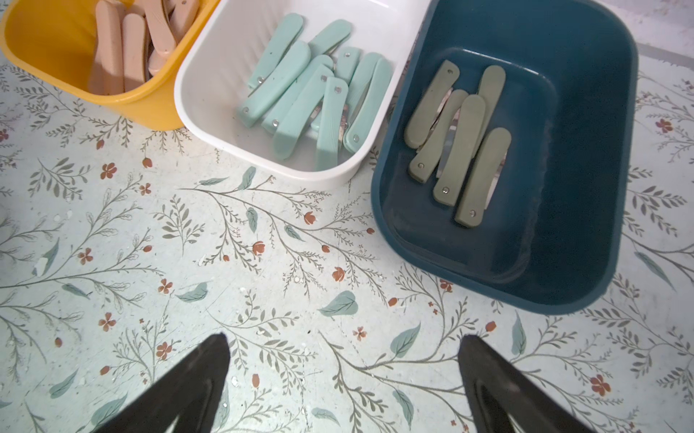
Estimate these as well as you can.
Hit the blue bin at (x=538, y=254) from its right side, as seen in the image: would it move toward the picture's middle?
yes
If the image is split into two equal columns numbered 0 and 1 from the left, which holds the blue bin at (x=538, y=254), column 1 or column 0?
column 1
